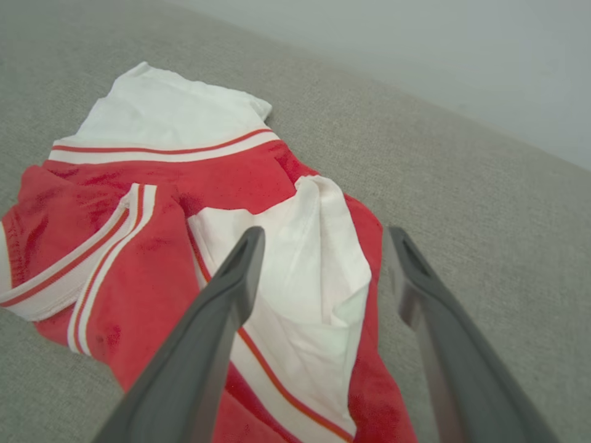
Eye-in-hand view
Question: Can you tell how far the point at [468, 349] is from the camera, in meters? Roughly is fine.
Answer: 0.06 meters

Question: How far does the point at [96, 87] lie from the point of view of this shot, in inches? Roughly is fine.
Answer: 11 inches

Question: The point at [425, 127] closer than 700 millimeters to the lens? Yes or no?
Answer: Yes

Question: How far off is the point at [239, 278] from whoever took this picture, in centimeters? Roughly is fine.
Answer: 9 centimeters

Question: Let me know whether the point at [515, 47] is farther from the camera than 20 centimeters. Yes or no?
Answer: Yes

